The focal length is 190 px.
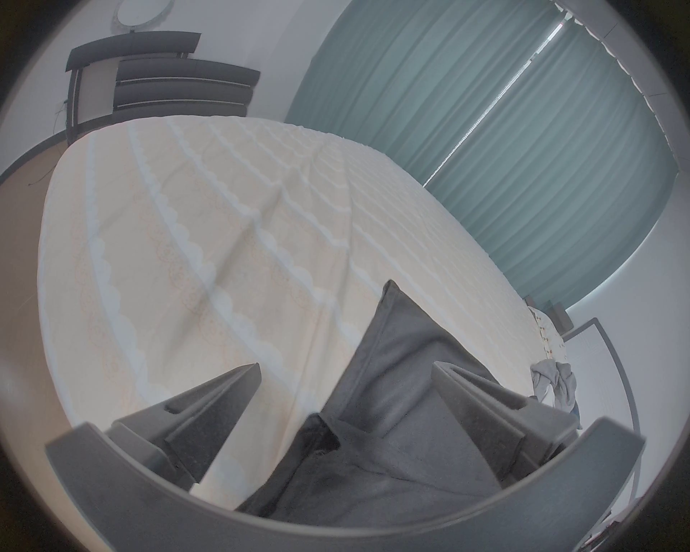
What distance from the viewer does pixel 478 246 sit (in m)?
0.973

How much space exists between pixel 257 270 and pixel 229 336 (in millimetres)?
64

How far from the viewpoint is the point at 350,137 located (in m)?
1.435

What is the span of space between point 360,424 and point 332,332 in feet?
0.264

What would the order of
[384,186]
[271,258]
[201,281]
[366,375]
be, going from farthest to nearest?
[384,186] → [271,258] → [366,375] → [201,281]

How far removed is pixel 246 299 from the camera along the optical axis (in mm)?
140

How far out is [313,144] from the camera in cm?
45.2

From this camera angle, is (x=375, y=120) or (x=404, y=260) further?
(x=375, y=120)

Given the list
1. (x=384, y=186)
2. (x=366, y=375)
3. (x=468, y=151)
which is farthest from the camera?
(x=468, y=151)

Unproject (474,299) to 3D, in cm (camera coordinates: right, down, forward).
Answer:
(32.3, 5.7, 40.7)

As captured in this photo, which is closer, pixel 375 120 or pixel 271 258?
pixel 271 258

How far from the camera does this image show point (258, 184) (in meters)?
0.233

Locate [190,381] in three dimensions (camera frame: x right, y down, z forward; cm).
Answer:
(-9.8, 6.7, 8.7)

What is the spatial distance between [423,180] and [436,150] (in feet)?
0.839

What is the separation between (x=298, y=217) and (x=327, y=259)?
0.073 m

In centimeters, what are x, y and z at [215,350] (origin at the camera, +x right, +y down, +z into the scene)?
(-8.9, 5.1, 10.7)

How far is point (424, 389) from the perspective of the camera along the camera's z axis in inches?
6.56

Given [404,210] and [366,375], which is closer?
[366,375]

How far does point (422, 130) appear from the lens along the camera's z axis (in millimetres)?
1130

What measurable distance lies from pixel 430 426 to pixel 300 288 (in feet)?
0.622

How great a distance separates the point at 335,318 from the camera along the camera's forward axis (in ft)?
0.567

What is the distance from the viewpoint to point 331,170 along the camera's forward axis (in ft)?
1.292

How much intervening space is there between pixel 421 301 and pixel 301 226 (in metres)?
0.202
